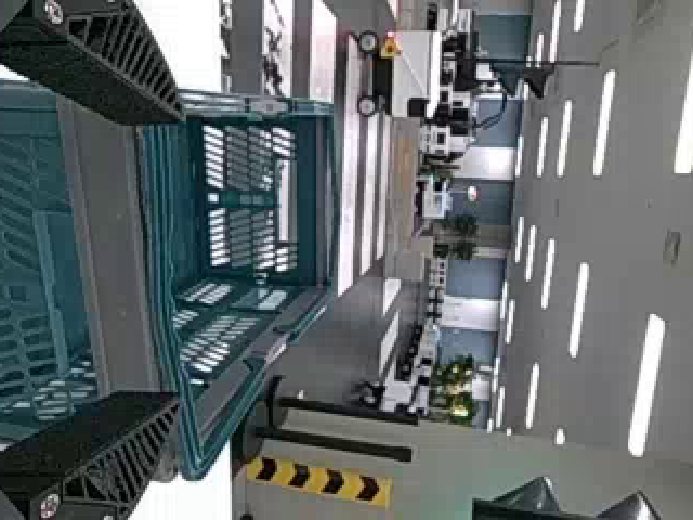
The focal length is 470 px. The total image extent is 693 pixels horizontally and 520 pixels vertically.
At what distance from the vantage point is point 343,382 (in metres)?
4.87

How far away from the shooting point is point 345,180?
4127mm

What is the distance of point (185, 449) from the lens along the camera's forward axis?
24.5 cm

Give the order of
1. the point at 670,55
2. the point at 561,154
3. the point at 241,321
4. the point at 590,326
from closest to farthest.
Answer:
1. the point at 241,321
2. the point at 670,55
3. the point at 590,326
4. the point at 561,154

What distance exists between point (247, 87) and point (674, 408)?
3614 mm

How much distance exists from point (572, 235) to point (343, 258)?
4.22 metres

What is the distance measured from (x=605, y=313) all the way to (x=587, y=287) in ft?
2.72

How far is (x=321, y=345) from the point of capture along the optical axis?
3.87 m

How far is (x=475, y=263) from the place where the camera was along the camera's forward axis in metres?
13.43

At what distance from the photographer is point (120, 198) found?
8.13 inches

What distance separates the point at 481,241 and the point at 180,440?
13644 mm

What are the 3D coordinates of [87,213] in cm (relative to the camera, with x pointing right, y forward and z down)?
(-11.5, 21.1, -2.1)

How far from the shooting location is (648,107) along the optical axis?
14.325ft

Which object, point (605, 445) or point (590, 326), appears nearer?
point (605, 445)

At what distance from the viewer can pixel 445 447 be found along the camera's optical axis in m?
2.84

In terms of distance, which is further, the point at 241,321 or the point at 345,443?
the point at 345,443

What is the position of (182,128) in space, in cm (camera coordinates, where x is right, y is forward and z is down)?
(-17.4, 50.3, -14.0)

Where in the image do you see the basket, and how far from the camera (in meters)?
(111, 250), 0.214 meters
